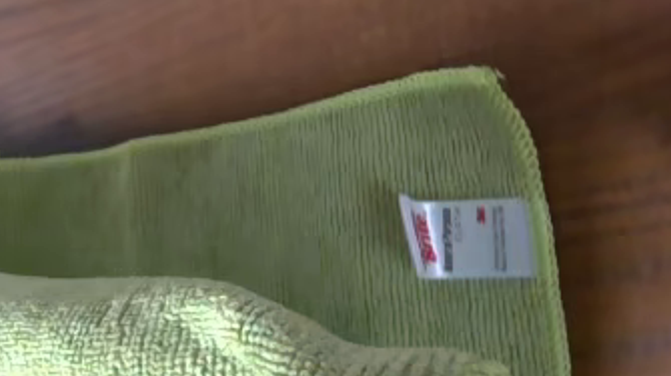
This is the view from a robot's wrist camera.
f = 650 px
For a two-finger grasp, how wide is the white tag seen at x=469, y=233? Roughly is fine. Something like 2 centimeters.
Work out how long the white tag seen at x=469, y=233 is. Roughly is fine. My estimate is 3 centimeters.
